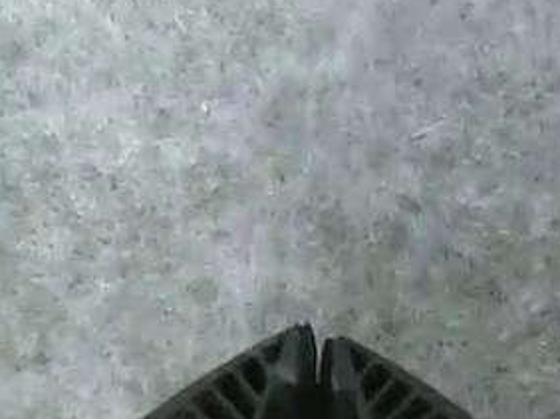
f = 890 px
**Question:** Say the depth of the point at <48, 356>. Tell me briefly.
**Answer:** From the viewpoint of this photo, the point at <48, 356> is 5.8 inches away.

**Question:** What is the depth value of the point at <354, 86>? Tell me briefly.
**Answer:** The point at <354, 86> is at a depth of 5.8 inches.

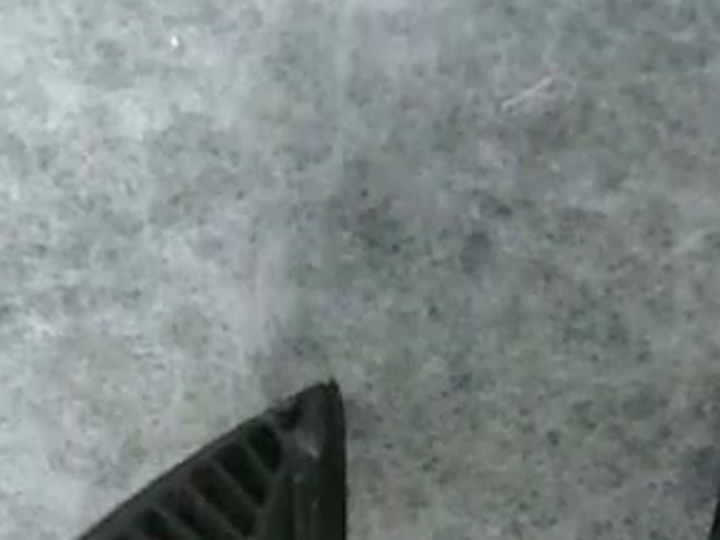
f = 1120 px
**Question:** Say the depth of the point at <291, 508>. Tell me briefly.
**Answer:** From the viewpoint of this photo, the point at <291, 508> is 4.4 inches away.

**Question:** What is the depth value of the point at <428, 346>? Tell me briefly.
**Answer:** The point at <428, 346> is at a depth of 4.8 inches.

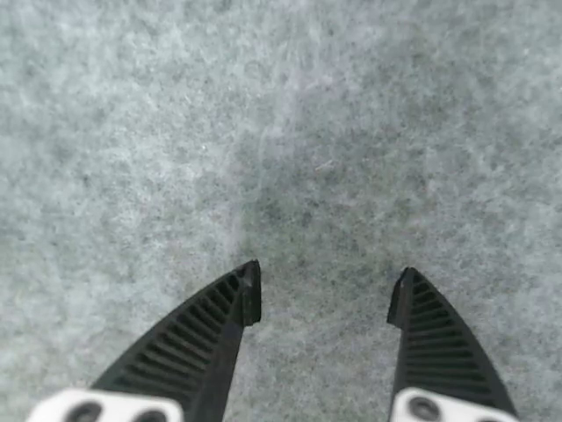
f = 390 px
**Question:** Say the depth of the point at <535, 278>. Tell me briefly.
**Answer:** From the viewpoint of this photo, the point at <535, 278> is 4.9 inches away.

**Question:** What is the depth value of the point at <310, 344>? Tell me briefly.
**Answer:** The point at <310, 344> is at a depth of 5.1 inches.

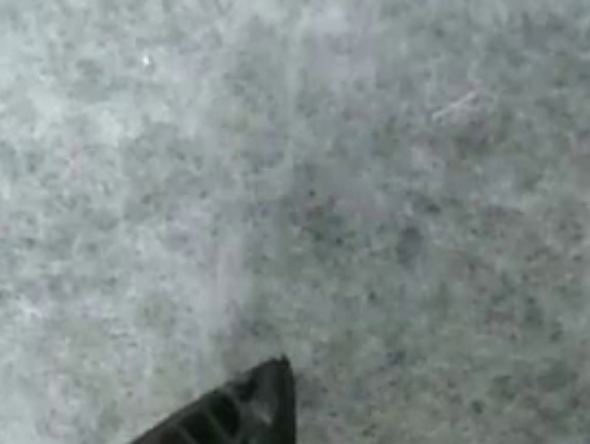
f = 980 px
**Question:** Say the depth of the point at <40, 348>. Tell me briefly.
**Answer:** From the viewpoint of this photo, the point at <40, 348> is 5.0 inches away.

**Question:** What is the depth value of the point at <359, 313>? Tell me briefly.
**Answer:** The point at <359, 313> is at a depth of 4.8 inches.

